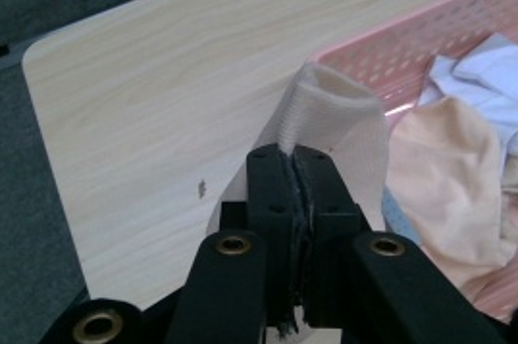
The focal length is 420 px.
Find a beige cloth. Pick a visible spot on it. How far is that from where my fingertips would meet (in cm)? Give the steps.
Where the fingertips would meet: at (288, 183), depth: about 11.2 cm
Beige cloth: at (443, 145), depth: about 32.1 cm
Forward = object depth - fingertip depth = 32.1 - 11.2 = 20.9 cm
Right of the fingertips: about 14.0 cm
Down from the fingertips: about -1.7 cm
Distance = sqrt(forward^2 + right^2 + down^2) = sqrt(20.9^2 + 14.0^2 + (-1.7)^2) = 25.2 cm
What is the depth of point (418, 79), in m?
0.365
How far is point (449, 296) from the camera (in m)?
0.061
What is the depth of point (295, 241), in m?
0.085
